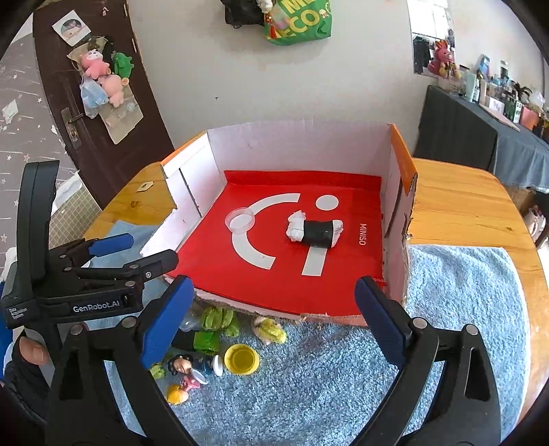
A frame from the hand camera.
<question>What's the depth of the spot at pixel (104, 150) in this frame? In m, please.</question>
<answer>0.946 m</answer>
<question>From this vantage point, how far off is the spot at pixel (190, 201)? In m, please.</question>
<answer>0.305 m</answer>
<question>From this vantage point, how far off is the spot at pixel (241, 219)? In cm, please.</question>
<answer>29.5 cm</answer>
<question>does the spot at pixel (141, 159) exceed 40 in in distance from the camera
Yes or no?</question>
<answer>yes</answer>
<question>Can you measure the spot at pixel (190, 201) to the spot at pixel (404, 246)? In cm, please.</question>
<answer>28.5 cm</answer>
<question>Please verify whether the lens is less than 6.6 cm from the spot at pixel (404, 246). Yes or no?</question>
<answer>no</answer>
